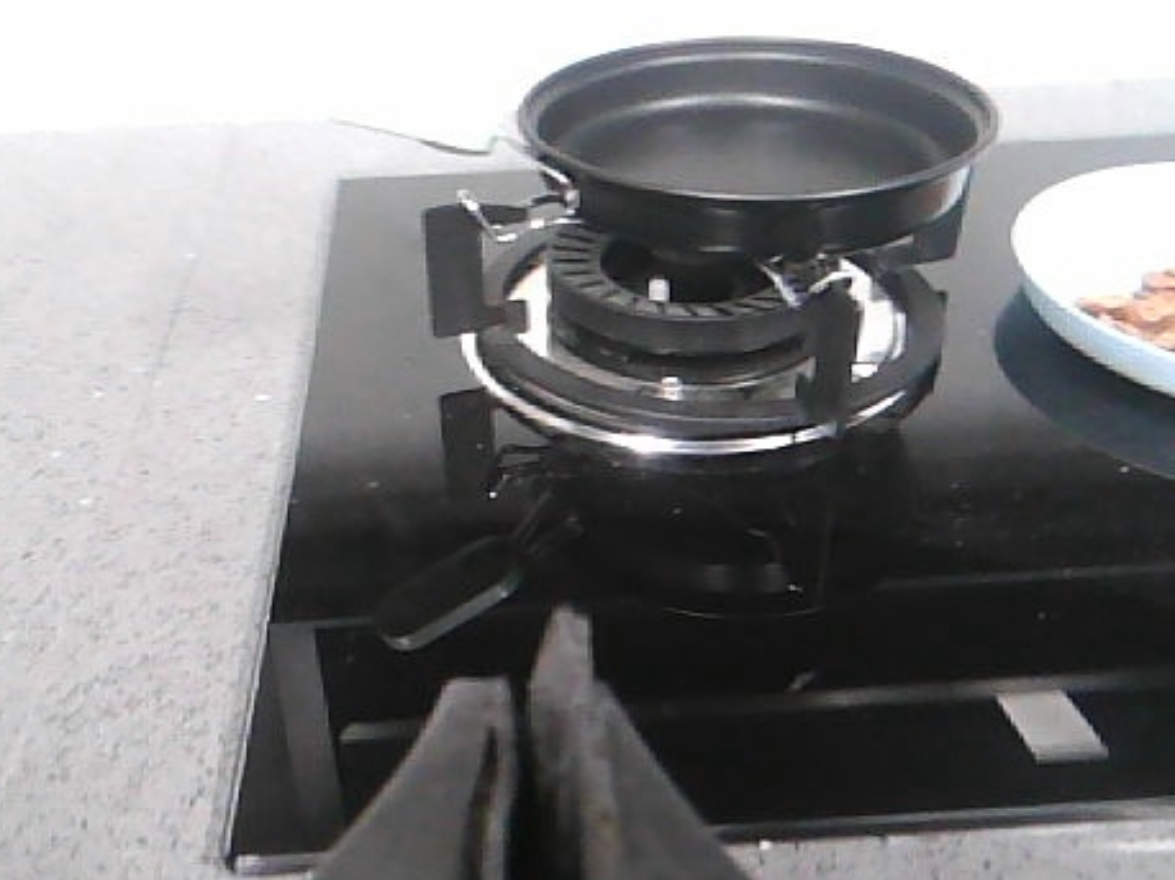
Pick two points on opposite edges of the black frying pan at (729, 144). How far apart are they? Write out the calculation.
Physical size: about 14.5 cm
Edge pixels: (532, 147), (983, 147)
Apparent size = 983 - 532 = 451 px
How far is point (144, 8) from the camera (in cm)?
67.1
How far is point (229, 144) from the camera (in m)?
0.678
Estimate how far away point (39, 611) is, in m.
0.374
